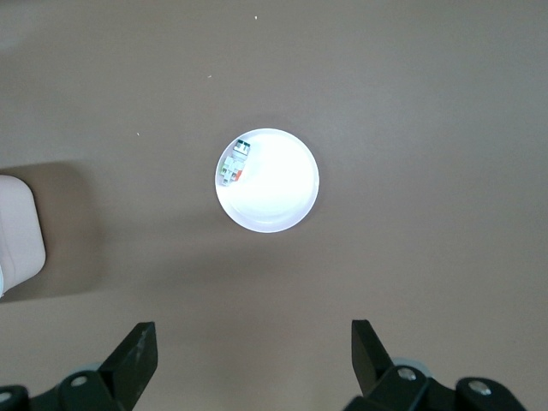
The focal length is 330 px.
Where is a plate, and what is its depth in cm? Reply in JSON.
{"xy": [275, 193], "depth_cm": 60.2}
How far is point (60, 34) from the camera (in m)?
0.587
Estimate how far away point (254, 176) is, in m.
0.600
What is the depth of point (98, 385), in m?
0.101
